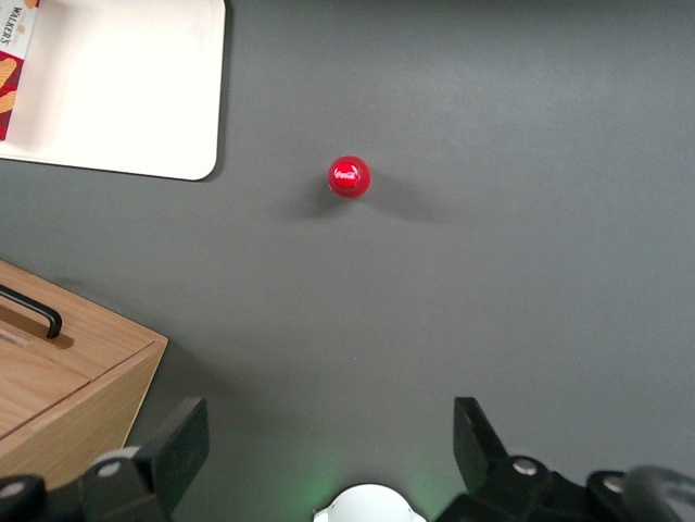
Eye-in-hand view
The spot at pixel (131, 377) is at a depth of 22 inches.
Straight-line distance, the spot at pixel (127, 187) to the spot at pixel (155, 28): 9 inches.
In this image, the depth of the spot at pixel (155, 28) is roughly 23 inches.
